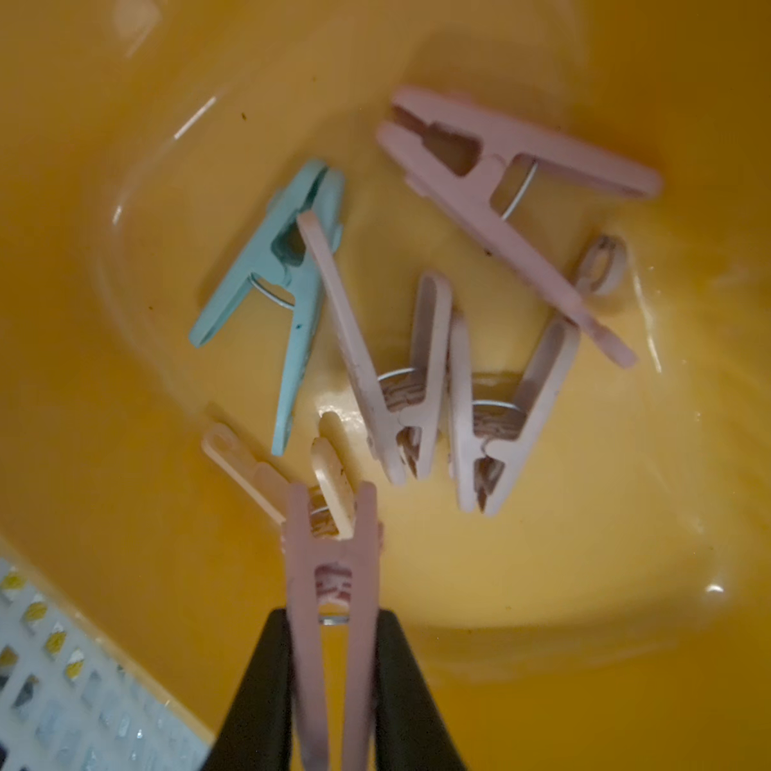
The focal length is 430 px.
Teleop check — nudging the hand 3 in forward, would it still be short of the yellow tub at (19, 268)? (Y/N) N
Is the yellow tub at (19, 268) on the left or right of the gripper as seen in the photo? Left
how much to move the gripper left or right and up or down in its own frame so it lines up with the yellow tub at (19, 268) 3.0 in to the left, 2.6 in up
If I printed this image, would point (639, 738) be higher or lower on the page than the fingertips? Lower
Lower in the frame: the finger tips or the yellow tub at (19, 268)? The finger tips
